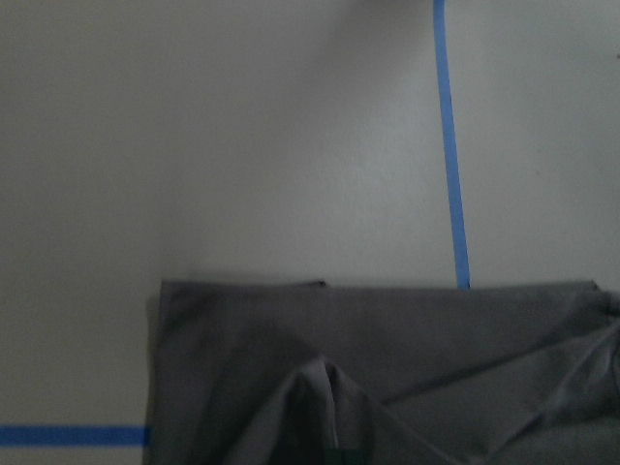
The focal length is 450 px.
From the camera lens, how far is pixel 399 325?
283 mm

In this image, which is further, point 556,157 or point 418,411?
point 556,157

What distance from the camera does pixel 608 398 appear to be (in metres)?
0.299

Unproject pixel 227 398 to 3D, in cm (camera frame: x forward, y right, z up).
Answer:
(23.9, -4.4, -8.7)

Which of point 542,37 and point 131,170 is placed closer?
point 131,170

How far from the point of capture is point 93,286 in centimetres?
25.1

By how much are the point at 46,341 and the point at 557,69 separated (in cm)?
45.1

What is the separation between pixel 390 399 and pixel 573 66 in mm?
353

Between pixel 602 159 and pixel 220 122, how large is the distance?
0.319 m

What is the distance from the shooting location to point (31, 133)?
0.272 meters

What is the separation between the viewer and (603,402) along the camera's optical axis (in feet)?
0.977

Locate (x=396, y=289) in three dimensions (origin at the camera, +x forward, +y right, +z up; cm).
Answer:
(29.3, 5.6, -3.5)

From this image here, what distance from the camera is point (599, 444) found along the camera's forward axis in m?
0.283

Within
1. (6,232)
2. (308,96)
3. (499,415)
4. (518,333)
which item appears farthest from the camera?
(308,96)

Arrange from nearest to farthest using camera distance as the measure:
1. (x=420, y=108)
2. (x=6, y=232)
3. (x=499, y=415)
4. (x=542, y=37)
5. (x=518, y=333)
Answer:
(x=6, y=232) → (x=499, y=415) → (x=518, y=333) → (x=420, y=108) → (x=542, y=37)

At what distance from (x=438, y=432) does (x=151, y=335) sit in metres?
0.173

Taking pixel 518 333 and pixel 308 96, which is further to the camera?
pixel 308 96

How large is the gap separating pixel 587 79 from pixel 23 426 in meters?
0.500

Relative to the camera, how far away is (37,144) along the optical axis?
270mm

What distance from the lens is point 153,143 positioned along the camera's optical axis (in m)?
0.288

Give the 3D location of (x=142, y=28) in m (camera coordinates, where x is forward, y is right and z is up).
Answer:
(0.315, -0.117, 0.145)

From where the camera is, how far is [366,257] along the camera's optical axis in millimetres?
298

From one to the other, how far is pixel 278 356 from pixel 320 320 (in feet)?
0.114
